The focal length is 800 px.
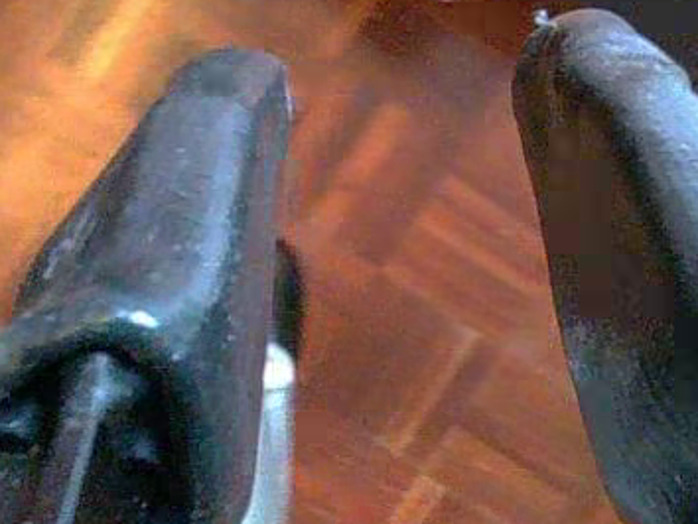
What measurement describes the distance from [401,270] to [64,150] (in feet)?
0.988

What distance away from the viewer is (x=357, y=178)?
670 millimetres

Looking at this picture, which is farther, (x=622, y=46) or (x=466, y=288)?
(x=466, y=288)

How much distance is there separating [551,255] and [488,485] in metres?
0.667

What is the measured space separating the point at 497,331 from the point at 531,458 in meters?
0.118

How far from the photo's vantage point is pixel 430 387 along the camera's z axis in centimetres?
70.0

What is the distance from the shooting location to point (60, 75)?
65.2 cm

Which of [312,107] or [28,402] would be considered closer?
[28,402]

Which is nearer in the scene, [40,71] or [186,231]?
[186,231]

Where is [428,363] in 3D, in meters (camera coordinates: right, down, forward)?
(0.069, 0.088, 0.697)

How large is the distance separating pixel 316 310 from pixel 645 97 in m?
0.625

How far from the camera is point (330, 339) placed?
69.2cm

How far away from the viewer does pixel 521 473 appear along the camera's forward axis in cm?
71.3

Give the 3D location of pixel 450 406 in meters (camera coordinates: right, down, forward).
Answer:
(0.089, 0.127, 0.703)

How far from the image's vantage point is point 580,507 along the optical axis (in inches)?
28.27

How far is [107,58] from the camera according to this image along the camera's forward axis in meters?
0.651

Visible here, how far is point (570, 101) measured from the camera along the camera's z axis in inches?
3.00

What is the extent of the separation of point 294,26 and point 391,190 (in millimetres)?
161

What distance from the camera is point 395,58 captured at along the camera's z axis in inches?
25.71

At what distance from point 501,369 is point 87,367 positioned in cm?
66.2

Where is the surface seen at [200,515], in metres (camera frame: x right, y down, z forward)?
(-0.012, 0.021, 0.068)
